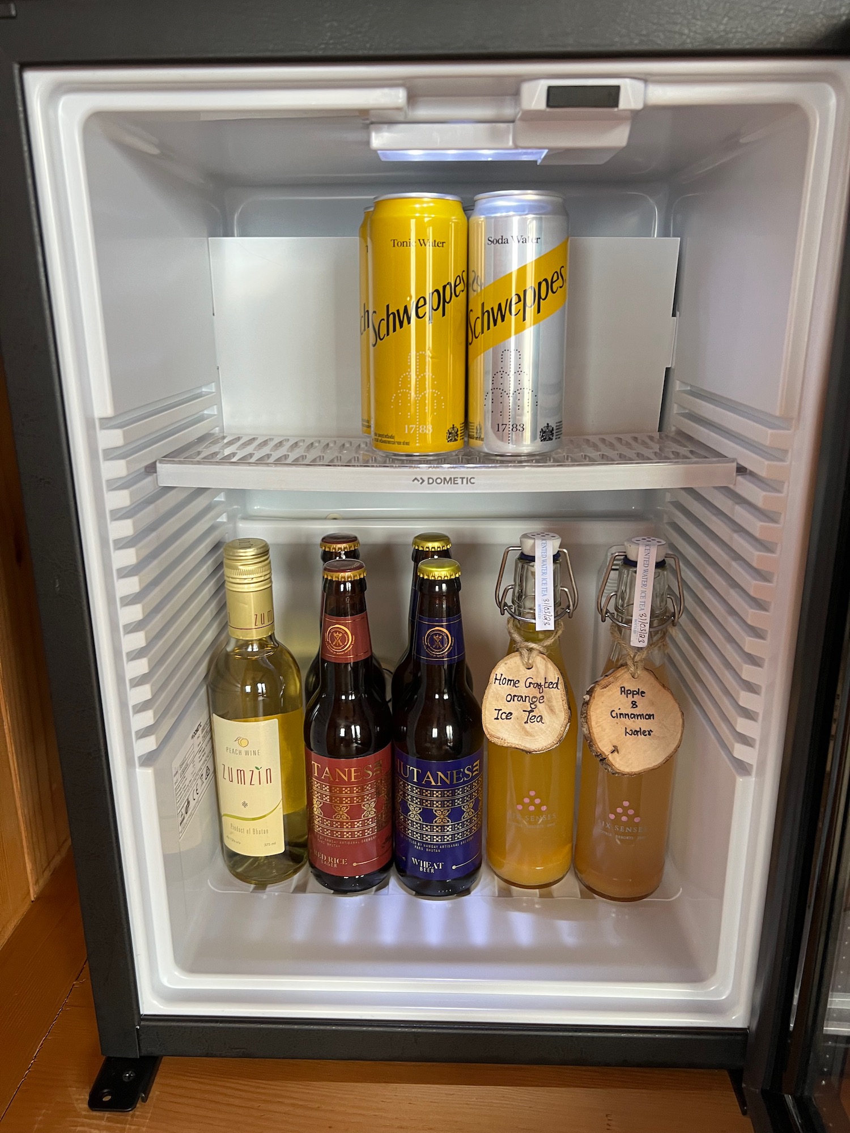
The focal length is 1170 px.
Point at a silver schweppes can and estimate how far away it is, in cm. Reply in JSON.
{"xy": [517, 322], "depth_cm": 67.3}
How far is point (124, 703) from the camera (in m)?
0.67
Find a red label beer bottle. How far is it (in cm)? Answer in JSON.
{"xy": [347, 744], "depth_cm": 77.7}
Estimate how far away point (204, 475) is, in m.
0.69
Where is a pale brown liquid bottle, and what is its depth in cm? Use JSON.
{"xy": [625, 800], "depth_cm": 78.8}
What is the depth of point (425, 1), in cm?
57.0
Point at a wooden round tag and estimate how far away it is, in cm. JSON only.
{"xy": [631, 722], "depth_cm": 73.3}
